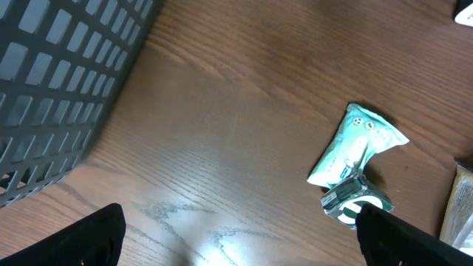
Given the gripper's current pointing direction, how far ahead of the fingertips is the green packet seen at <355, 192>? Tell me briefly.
Close to 158 mm.

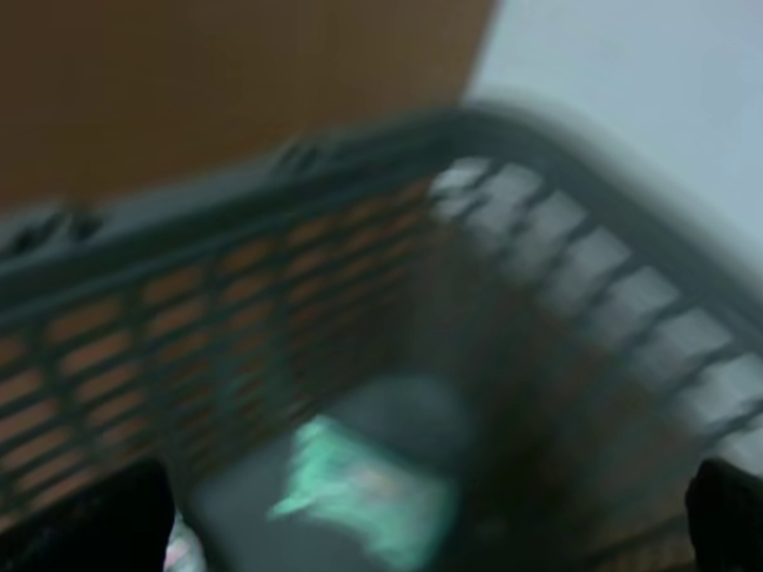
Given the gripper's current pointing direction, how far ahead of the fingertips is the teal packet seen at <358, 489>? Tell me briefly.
Close to 220 mm.

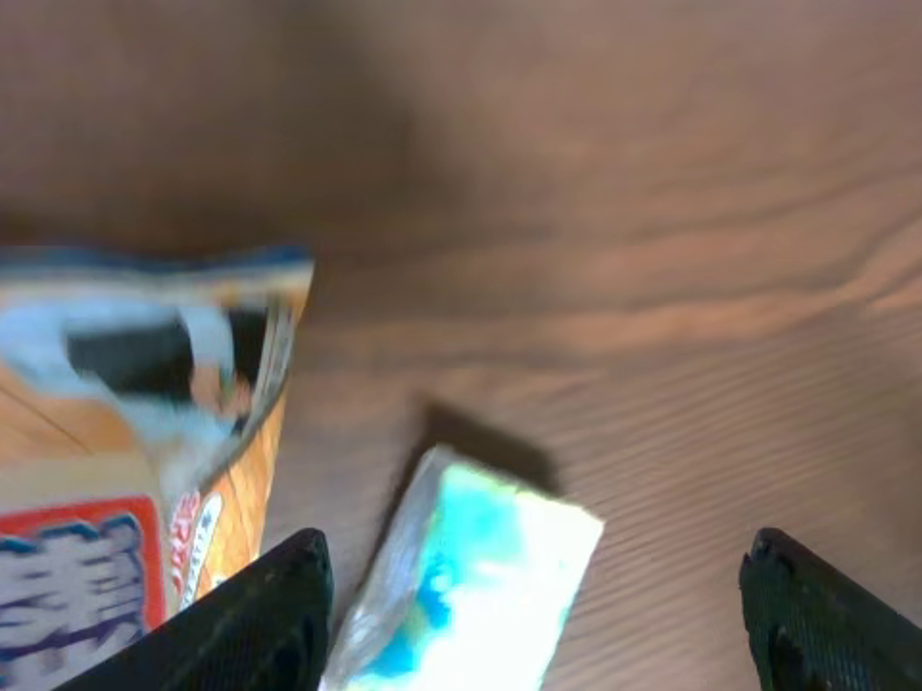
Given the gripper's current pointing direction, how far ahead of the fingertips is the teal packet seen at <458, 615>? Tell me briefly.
Close to 38 mm.

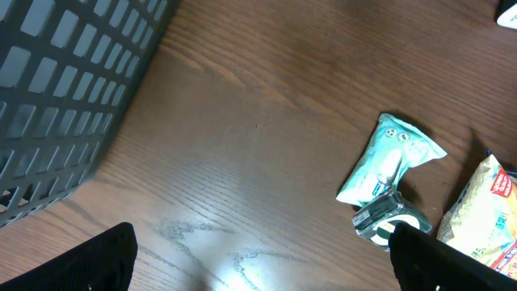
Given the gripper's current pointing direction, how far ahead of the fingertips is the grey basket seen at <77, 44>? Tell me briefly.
Close to 142 mm.

